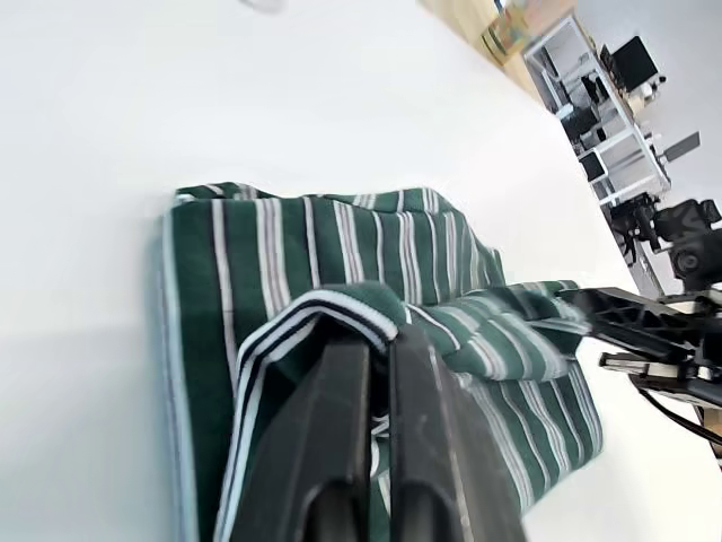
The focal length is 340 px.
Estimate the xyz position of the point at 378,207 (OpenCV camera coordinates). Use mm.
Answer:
(6, -49, 190)

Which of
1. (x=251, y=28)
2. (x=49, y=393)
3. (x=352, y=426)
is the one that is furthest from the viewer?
(x=251, y=28)

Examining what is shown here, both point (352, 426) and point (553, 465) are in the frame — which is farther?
point (553, 465)

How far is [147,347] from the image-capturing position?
11.1 centimetres

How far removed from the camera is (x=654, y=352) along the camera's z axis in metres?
0.209

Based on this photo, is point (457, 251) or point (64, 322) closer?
point (64, 322)

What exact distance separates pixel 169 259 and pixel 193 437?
60 mm

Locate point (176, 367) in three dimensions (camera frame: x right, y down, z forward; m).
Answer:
(-0.059, 0.023, 0.105)

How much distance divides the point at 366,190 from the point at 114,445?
174 mm

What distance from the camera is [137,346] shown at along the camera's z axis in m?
0.110

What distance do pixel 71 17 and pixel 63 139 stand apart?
59 mm

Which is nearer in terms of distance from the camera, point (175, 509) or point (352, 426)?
point (352, 426)

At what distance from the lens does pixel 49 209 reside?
0.107m

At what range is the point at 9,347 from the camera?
0.091 meters

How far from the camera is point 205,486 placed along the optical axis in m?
0.104

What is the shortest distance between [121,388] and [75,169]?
2.97 inches

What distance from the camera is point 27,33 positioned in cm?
11.8

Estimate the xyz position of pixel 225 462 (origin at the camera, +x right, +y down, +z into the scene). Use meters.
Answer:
(-0.042, 0.049, 0.100)

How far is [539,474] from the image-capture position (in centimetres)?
20.4

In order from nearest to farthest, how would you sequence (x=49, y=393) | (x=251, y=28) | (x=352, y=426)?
(x=352, y=426) → (x=49, y=393) → (x=251, y=28)

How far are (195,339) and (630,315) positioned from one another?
240 millimetres

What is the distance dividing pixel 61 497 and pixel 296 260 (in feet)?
0.323

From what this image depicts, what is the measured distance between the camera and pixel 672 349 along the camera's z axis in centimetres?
20.3
